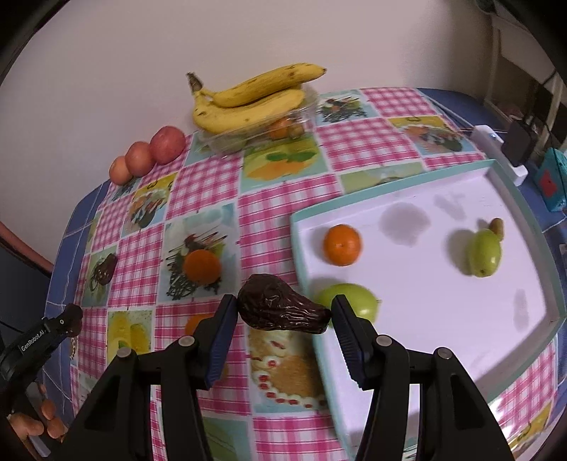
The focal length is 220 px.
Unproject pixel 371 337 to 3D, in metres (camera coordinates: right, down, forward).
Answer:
(0.035, 0.037, 0.075)

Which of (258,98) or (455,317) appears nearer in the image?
(455,317)

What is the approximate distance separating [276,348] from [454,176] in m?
0.277

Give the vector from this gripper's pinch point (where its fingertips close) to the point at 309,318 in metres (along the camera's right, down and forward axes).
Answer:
(0.013, 0.004, -0.017)

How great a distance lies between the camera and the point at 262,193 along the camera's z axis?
265 millimetres

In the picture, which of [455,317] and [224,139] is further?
[224,139]

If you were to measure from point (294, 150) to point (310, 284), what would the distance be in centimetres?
19.7

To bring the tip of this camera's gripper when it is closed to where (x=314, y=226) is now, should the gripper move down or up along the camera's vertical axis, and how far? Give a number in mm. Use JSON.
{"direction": "up", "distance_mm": 54}

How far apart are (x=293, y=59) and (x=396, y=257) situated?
15.48 inches

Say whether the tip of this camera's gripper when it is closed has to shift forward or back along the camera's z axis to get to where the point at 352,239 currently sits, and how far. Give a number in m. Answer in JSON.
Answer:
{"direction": "forward", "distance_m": 0.051}

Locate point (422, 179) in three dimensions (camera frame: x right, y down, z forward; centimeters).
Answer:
(15.3, -7.0, 19.4)

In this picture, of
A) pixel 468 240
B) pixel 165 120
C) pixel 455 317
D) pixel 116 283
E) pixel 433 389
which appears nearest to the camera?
pixel 433 389

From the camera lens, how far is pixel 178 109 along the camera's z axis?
37.5 centimetres

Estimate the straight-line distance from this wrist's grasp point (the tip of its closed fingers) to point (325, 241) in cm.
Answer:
8.0

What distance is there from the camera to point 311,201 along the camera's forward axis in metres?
0.243

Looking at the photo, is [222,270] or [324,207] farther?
[222,270]

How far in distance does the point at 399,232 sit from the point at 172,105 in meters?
0.492

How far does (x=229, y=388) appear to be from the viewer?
0.174 metres

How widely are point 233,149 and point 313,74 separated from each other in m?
0.174

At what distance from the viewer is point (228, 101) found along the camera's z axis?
0.917 ft

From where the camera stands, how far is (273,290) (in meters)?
0.115

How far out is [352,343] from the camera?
7.7cm

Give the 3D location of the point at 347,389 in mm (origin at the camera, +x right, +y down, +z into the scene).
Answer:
(56, 125, 149)

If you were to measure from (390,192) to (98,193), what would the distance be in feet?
2.376

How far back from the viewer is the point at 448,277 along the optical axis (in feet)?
0.539

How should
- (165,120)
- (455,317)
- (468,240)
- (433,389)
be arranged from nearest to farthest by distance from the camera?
1. (433,389)
2. (455,317)
3. (468,240)
4. (165,120)

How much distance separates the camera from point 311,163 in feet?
0.881
